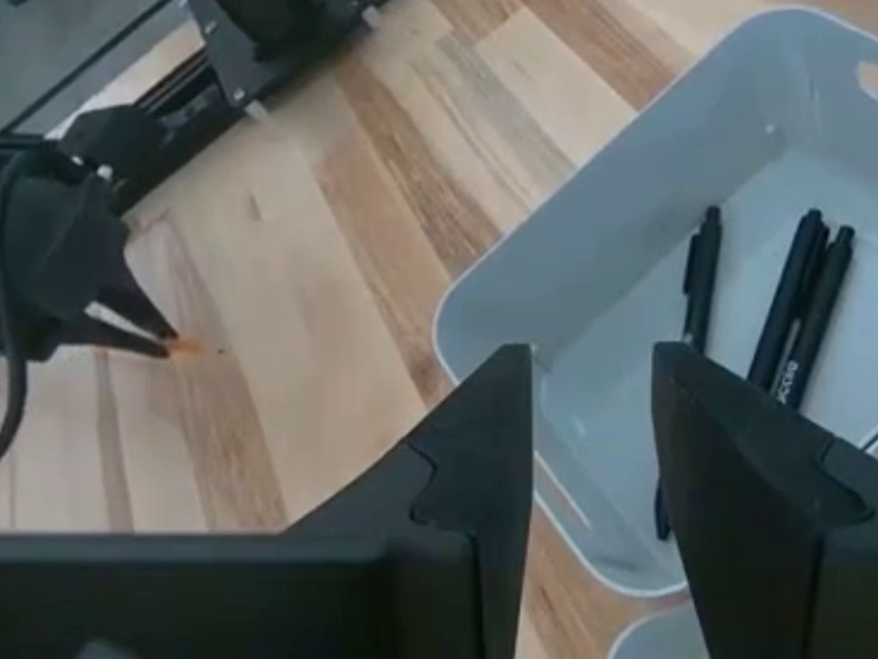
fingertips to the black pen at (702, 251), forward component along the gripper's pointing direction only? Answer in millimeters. Around 223 millimeters
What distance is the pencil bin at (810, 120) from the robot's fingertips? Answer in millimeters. Around 265 millimeters
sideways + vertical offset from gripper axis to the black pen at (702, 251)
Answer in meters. Right by 0.071 meters, down by 0.071 meters
